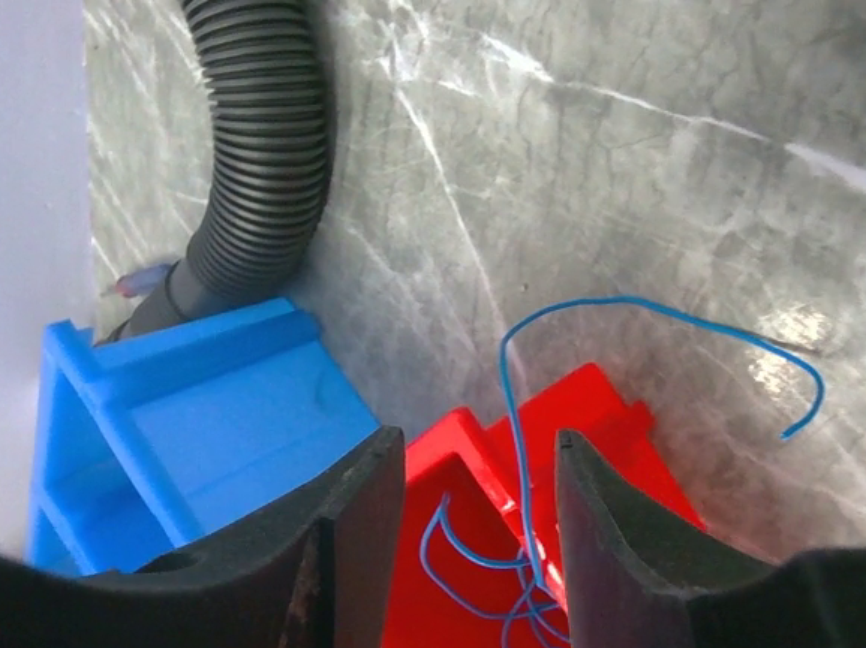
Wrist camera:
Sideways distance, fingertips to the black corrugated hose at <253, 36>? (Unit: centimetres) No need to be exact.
left by 9
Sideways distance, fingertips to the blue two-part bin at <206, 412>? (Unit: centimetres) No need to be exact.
left by 12
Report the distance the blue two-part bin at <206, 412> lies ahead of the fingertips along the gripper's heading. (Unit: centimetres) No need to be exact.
8
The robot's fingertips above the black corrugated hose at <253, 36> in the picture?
no
